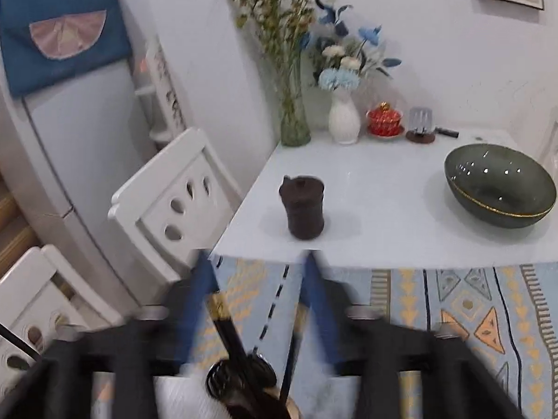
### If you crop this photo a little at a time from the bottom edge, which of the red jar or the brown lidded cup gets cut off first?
the brown lidded cup

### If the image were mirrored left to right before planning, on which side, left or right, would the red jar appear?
left

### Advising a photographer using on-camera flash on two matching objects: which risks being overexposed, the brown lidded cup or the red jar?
the brown lidded cup

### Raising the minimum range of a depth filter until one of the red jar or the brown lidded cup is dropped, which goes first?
the brown lidded cup

